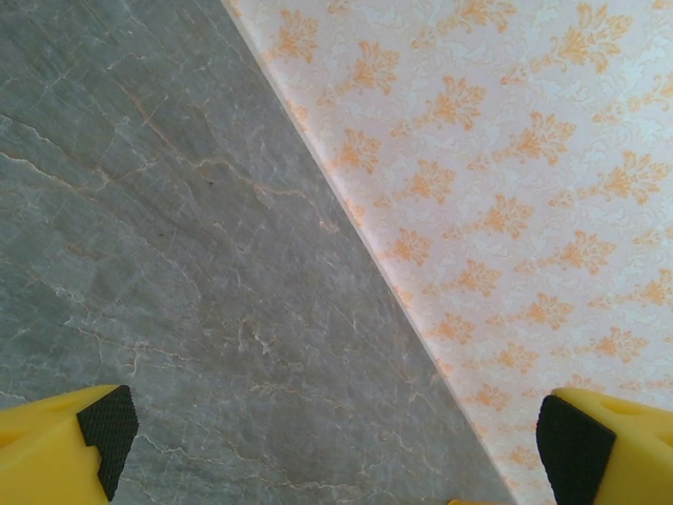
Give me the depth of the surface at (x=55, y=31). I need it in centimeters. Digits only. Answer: 27.2
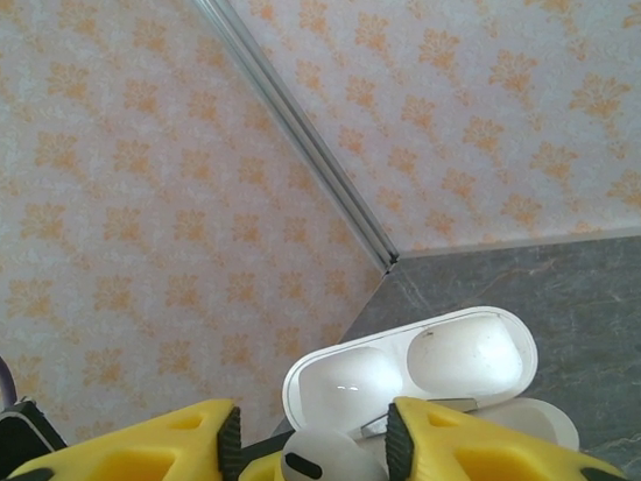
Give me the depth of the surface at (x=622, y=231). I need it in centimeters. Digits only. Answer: 55.7
